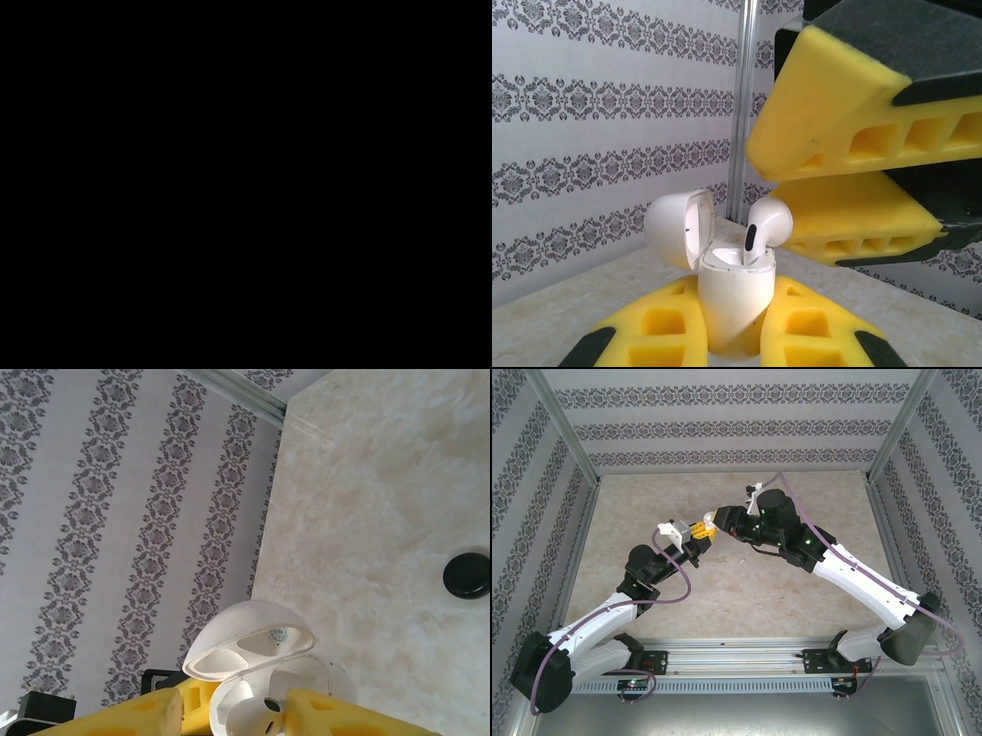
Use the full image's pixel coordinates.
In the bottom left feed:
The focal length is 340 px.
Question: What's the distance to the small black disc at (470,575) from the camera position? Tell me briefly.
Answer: About 343 mm.

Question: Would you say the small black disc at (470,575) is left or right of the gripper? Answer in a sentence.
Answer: I'm going with right.

